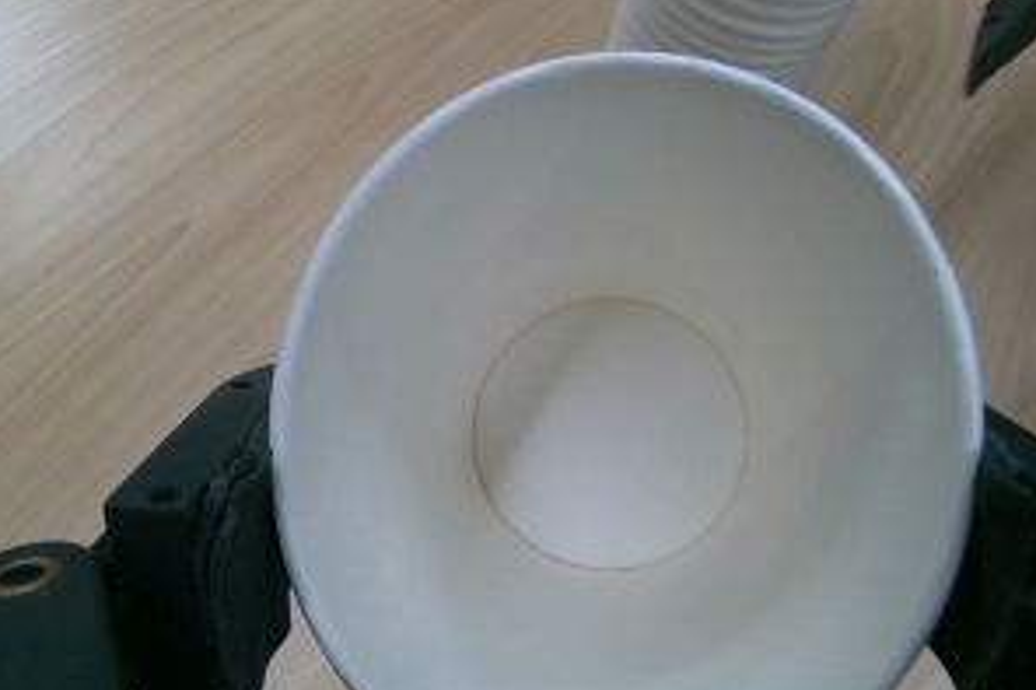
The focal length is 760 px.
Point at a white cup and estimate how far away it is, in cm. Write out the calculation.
Position in the image: (761, 22)
Endpoints: (610, 35), (834, 35)
Size in pixels = 834 - 610 = 224 px
Actual size ~ 7.3 cm
Distance from the camera = focal length * actual size / size in pixels = 760 * 7.3 / 224 = 24.8 cm
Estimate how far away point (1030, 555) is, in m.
0.070
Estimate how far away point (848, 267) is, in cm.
8.9
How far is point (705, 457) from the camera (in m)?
0.129
